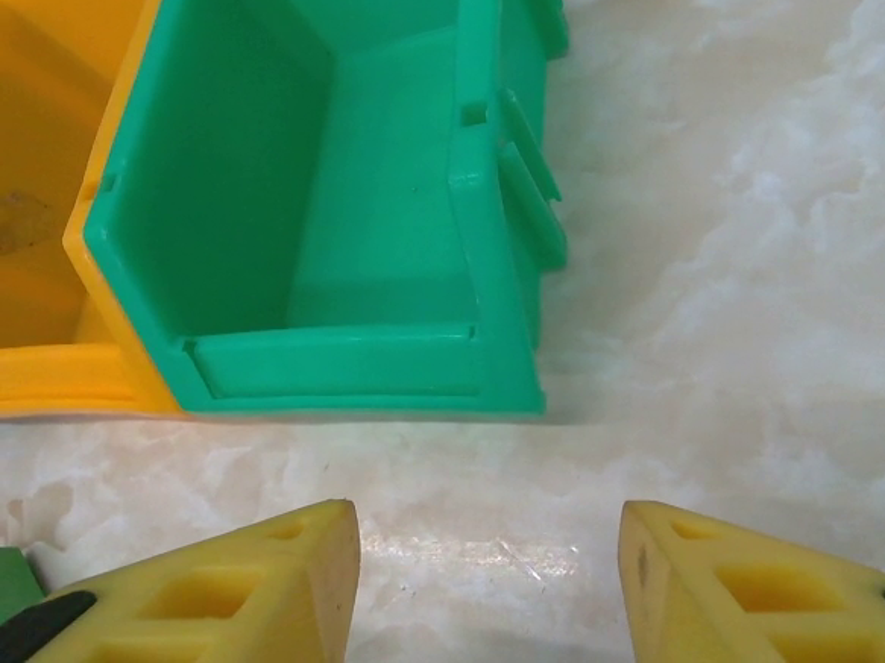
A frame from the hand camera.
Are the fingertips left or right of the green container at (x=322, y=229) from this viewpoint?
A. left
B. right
B
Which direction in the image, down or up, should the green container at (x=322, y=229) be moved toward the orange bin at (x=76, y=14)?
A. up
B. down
A
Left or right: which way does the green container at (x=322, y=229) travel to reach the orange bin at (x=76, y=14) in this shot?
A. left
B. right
A
